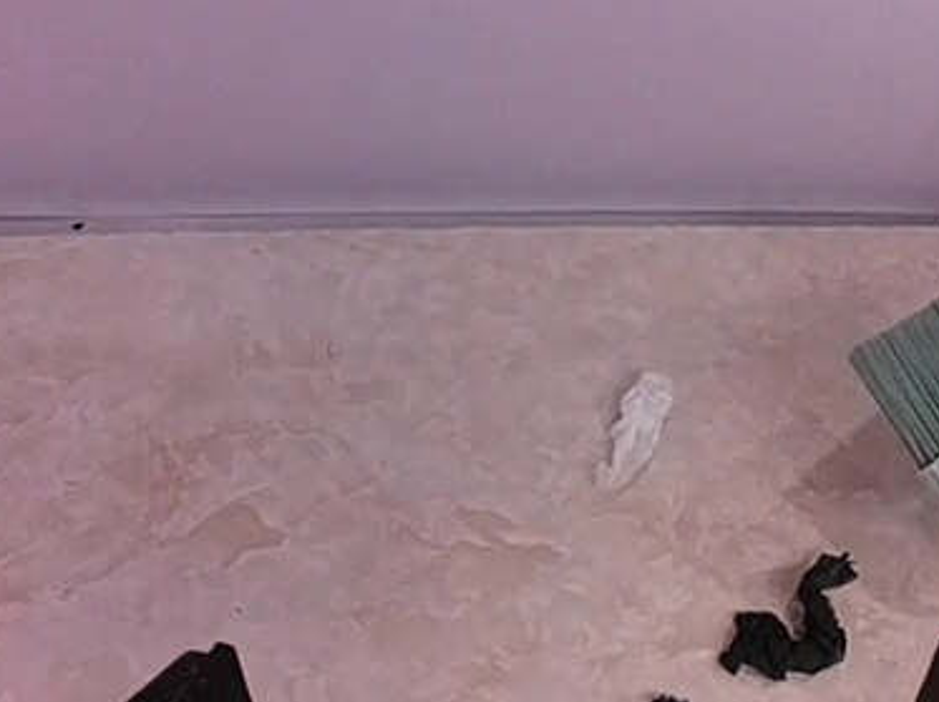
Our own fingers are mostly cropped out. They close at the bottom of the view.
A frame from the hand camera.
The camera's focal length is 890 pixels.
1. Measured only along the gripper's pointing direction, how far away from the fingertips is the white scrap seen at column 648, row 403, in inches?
12 in
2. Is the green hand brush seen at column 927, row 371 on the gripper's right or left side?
right
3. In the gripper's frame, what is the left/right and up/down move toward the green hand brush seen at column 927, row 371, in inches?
right: 7 in, then down: 5 in
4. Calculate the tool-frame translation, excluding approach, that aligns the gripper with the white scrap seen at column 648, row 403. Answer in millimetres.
right: 38 mm, then down: 176 mm
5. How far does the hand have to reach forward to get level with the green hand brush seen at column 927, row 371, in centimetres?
27 cm
